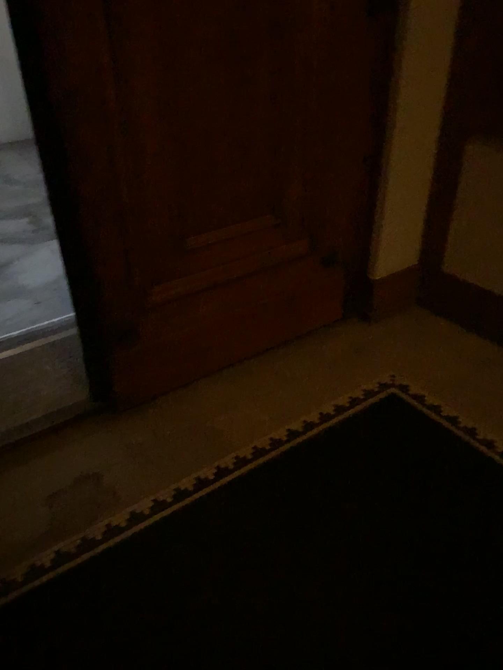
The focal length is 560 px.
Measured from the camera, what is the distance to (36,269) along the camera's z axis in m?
4.85

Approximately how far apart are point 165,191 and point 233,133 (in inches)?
12.6

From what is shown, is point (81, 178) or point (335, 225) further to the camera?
point (335, 225)

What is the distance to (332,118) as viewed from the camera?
6.98 ft

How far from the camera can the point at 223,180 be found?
199 cm

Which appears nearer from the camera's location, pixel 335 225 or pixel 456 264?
pixel 335 225

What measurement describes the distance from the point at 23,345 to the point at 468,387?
2.01 meters

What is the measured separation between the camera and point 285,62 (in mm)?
1906

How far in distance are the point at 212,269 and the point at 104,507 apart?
930 millimetres

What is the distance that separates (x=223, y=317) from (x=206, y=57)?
954mm

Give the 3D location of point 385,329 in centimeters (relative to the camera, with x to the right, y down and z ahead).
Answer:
(64, 1, 263)

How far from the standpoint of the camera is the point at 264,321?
7.90 ft

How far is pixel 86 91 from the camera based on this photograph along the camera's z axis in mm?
1568

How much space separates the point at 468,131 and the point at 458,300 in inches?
30.5

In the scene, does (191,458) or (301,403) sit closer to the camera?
(191,458)

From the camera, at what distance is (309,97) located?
6.61 feet

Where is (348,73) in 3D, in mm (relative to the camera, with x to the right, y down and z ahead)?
(367, -953, 2078)

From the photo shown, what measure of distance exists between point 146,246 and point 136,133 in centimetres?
38

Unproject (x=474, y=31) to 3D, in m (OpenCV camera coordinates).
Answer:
(0.87, -1.16, 2.17)

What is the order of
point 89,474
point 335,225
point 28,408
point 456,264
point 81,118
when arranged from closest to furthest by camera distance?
point 81,118 < point 89,474 < point 28,408 < point 335,225 < point 456,264

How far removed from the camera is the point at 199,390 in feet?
7.45

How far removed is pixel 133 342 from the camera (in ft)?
6.77

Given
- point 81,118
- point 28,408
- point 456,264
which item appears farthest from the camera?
point 456,264
